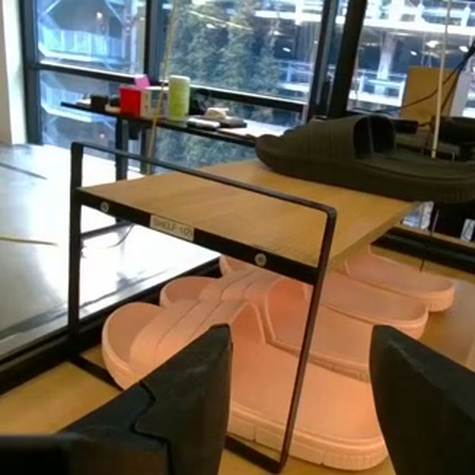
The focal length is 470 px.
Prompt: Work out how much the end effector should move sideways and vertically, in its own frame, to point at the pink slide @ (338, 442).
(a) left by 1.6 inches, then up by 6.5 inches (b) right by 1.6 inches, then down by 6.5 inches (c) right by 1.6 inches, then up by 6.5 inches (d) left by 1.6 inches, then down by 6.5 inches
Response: (b) right by 1.6 inches, then down by 6.5 inches

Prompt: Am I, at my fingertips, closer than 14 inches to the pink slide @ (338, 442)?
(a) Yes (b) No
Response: (a) Yes

